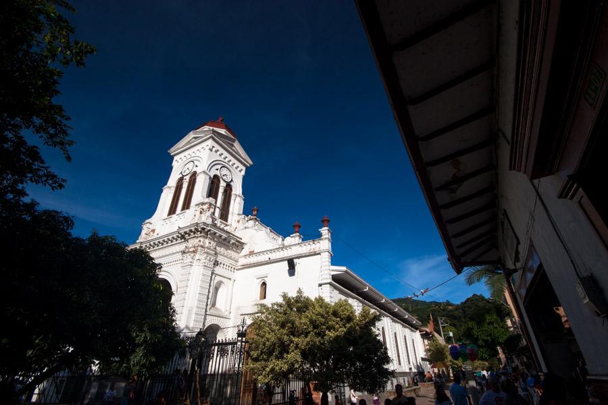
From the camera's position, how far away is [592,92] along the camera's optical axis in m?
1.75

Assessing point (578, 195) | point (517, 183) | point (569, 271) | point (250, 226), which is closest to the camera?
point (578, 195)

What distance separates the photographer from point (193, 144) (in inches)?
1010

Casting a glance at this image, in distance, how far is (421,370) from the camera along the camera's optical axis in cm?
3228

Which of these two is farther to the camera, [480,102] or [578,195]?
[480,102]

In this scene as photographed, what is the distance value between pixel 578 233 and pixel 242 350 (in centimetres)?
1028

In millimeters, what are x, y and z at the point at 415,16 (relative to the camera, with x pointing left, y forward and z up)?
(-995, 2539, 1666)

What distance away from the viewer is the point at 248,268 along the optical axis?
68.2 feet

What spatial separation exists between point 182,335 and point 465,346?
14.8m

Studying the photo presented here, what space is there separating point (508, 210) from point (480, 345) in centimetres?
2703

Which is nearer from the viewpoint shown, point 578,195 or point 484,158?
point 578,195

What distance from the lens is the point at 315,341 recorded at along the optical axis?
9930 mm

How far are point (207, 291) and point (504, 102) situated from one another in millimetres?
18477

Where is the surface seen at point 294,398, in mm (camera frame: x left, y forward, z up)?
(349, 10094, -6983)

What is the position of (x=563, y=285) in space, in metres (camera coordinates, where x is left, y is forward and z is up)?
(-3.37, 3.69, -1.08)

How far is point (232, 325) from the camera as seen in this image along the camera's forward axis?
62.3ft

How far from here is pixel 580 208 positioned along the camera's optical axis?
249 centimetres

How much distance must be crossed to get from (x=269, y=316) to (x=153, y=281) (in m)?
5.82

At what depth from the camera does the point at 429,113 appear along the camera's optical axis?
343 centimetres

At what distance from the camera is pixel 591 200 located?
223 cm

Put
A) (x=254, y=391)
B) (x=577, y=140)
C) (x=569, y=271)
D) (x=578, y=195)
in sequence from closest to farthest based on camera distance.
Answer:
(x=577, y=140) → (x=578, y=195) → (x=569, y=271) → (x=254, y=391)

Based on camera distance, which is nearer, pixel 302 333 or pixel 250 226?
pixel 302 333

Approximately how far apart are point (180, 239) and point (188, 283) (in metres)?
3.75
